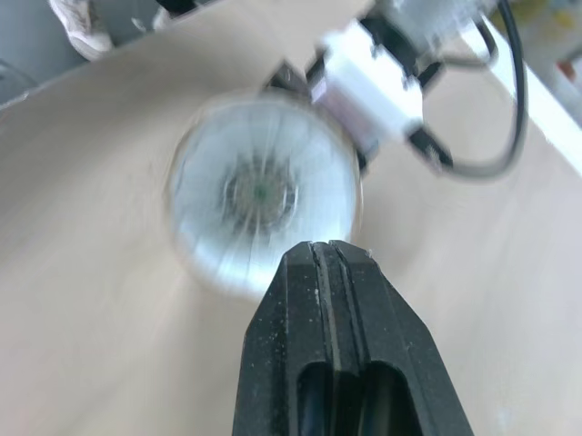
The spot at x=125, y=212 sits 22.9 centimetres from the camera.
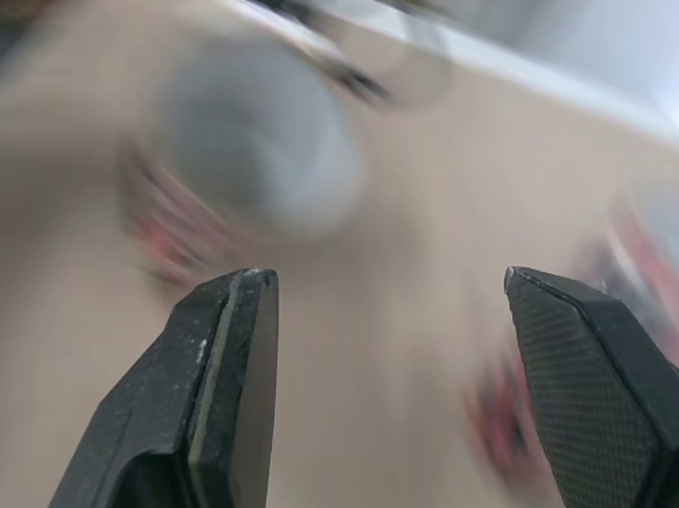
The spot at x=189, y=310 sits 7.5 centimetres from the camera.
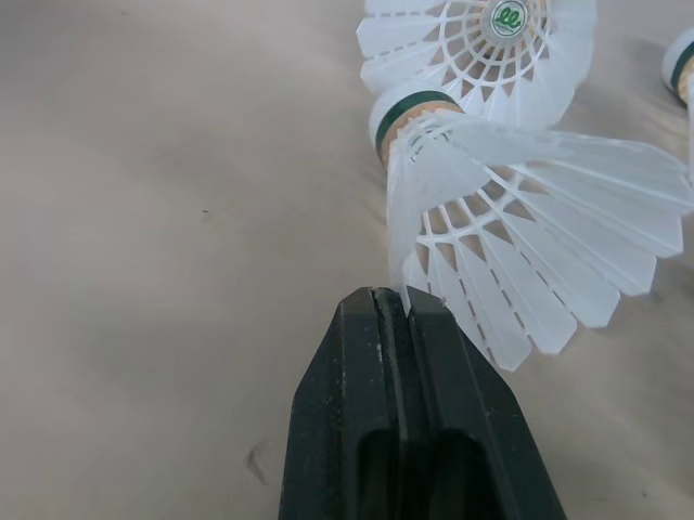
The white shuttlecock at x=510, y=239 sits 12.8 centimetres from the camera.
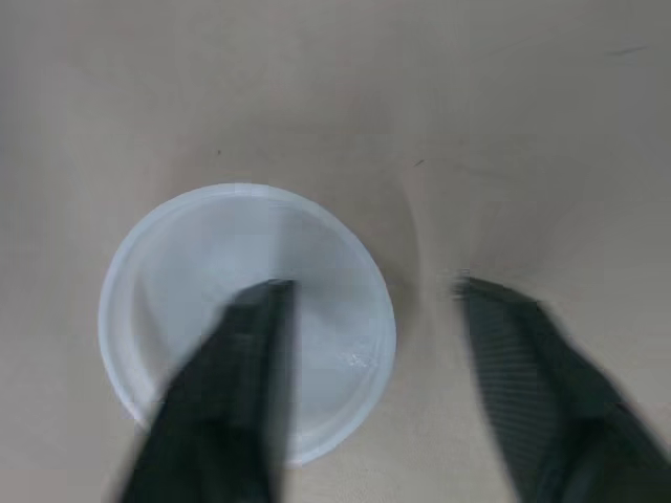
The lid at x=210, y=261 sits 10.0 centimetres from the camera.
